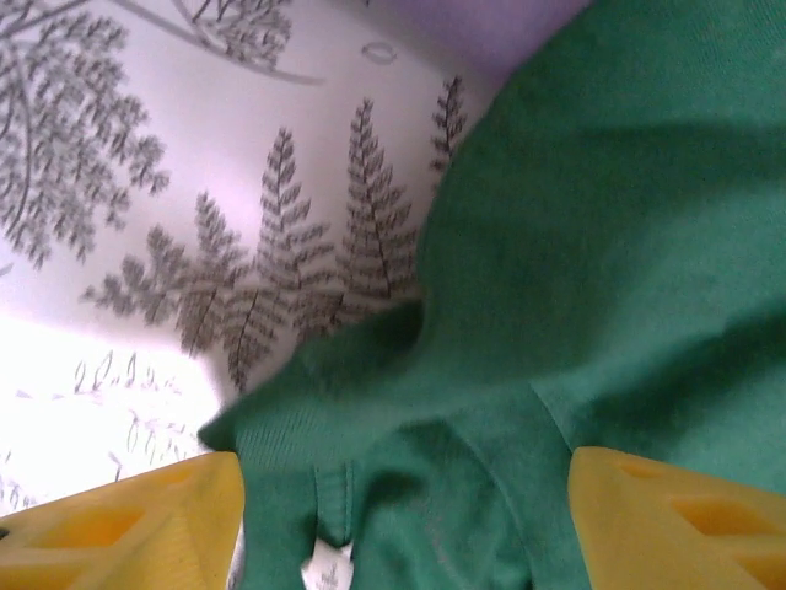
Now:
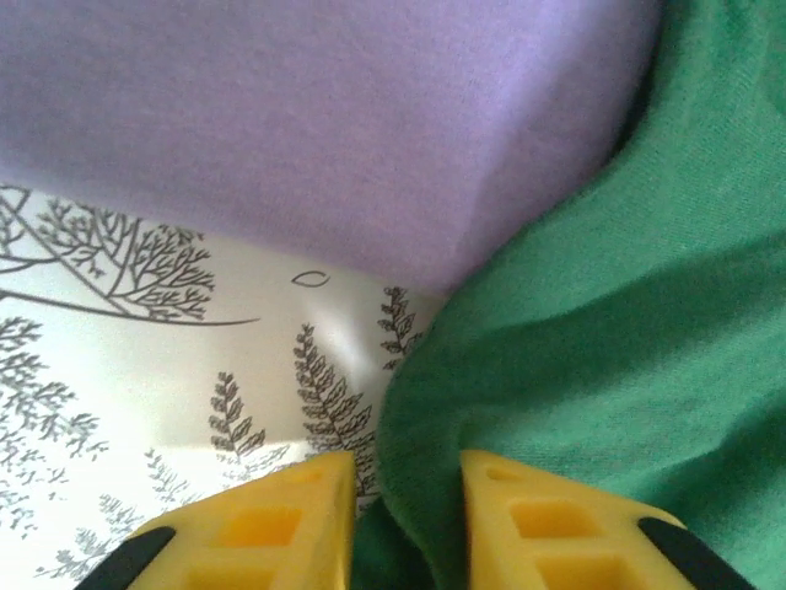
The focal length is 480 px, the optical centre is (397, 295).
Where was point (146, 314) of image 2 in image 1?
[224, 48]
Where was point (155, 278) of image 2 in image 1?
[239, 11]
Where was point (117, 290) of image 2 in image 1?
[202, 15]
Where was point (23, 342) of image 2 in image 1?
[111, 47]
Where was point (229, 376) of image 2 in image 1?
[287, 136]
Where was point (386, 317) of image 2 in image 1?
[440, 112]
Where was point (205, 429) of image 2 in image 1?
[257, 185]
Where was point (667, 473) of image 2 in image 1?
[672, 344]
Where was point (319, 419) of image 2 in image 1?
[362, 204]
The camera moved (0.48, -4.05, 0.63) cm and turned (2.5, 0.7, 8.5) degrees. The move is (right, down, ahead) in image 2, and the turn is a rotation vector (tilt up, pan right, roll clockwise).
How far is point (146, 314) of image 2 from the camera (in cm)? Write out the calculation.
In image 1: (224, 48)
Lens distortion: small
Corrected for the turn = (224, 48) rotated by (-2.5, -0.7, -8.5) degrees = (188, 101)
Shift in y = 101 − 314 = -213 px
Pixels from centre = 101 − 295 = -194 px
Depth = (focal length × move down − pixels from centre × move ahead) ÷ shift = (480 × (-4.05) − (-194) × 0.63) ÷ (-213) = (-1944 − (-122.22)) ÷ (-213) = -1821.78 ÷ (-213) = 8.6 cm
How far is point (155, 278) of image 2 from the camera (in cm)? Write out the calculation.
In image 1: (239, 11)
Lens distortion: small
Corrected for the turn = (239, 11) rotated by (-2.5, -0.7, -8.5) degrees = (198, 63)
Shift in y = 63 − 278 = -215 px
Pixels from centre = 63 − 295 = -232 px
Depth = (focal length × move down − pixels from centre × move ahead) ÷ shift = (480 × (-4.05) − (-232) × 0.63) ÷ (-215) = (-1944 − (-146.16)) ÷ (-215) = -1797.84 ÷ (-215) = 8.4 cm
